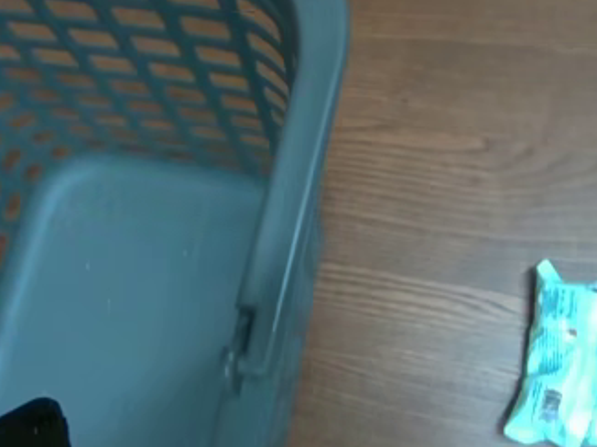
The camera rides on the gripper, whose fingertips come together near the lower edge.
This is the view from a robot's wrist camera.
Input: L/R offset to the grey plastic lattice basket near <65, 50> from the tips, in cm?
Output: left: 16.9 centimeters
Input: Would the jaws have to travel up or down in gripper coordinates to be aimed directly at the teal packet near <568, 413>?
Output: down
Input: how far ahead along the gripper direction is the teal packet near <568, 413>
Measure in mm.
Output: 231 millimeters
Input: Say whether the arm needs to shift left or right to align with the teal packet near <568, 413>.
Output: right
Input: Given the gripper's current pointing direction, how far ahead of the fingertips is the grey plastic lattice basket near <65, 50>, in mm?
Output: 261 millimeters
